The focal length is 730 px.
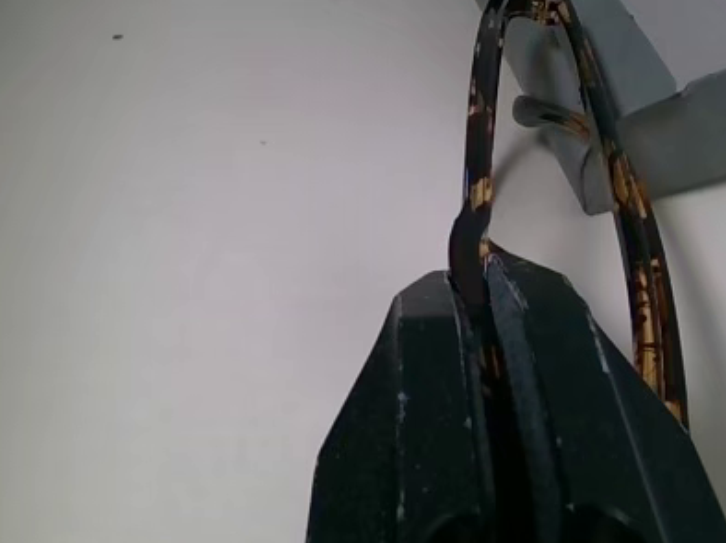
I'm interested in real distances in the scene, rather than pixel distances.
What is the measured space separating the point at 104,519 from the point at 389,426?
0.238 ft

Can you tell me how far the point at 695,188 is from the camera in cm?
14.2

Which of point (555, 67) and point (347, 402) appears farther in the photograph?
point (555, 67)

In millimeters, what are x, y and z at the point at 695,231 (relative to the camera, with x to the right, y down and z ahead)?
(64, -8, 136)

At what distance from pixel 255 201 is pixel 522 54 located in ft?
0.21

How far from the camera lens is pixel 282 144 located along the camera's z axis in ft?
0.54

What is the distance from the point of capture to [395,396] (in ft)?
0.23

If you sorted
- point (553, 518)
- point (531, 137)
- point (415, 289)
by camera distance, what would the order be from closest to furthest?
point (553, 518)
point (415, 289)
point (531, 137)

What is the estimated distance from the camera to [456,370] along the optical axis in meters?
0.07

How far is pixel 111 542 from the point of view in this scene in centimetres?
11.6

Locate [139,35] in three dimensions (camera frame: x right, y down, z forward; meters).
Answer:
(-0.060, -0.063, 0.195)

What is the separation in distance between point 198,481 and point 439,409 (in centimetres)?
6.8

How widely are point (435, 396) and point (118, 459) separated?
0.252 feet

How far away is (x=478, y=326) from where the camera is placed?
0.278ft

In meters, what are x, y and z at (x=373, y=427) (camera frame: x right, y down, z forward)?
(0.001, 0.014, 0.066)

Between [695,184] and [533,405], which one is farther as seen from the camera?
[695,184]

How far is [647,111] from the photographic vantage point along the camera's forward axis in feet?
0.41

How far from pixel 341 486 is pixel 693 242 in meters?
0.10

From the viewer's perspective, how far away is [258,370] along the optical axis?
0.430 feet

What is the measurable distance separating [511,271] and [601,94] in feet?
0.19

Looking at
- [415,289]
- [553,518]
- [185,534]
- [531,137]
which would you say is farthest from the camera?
[531,137]

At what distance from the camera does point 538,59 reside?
140 millimetres
